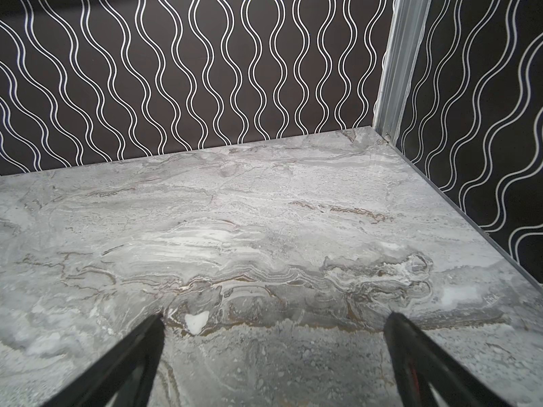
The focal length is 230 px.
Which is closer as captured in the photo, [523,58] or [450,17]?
[523,58]

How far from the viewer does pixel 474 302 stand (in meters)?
0.188

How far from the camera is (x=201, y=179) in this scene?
0.358 meters

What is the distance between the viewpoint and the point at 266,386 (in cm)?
16.3

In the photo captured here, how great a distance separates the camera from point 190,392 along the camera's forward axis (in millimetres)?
165

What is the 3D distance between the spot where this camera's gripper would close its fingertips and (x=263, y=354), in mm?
102

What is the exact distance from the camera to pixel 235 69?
39.8 centimetres

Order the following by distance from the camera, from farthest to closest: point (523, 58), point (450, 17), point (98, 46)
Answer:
point (98, 46) > point (450, 17) > point (523, 58)

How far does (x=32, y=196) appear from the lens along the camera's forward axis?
14.40 inches

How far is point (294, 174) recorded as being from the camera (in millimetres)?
345

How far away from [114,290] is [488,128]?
448 mm

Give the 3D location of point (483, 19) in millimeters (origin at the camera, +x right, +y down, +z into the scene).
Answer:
(248, -201, 256)

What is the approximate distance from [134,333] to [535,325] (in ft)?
0.880

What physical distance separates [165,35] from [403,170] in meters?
0.418

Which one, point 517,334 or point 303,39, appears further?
point 303,39

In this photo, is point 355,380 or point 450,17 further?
point 450,17

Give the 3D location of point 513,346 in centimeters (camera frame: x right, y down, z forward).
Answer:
(17.5, 9.7, 16.4)

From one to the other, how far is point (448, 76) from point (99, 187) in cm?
54.9

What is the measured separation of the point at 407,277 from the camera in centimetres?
20.9

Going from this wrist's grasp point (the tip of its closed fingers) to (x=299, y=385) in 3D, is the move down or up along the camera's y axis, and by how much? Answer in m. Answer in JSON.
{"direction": "down", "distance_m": 0.071}

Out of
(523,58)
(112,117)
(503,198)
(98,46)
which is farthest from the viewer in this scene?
(112,117)

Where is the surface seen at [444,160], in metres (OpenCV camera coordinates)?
(0.265, -0.062, 0.341)

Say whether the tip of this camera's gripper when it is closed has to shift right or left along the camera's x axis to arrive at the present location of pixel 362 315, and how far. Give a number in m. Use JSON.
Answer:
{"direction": "right", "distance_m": 0.075}

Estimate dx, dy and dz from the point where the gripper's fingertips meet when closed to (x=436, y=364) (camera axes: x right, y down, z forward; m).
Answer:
(0.049, -0.003, -0.027)

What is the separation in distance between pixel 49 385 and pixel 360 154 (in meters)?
0.419

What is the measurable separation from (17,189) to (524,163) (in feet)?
2.315

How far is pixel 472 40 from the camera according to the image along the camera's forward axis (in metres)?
0.272
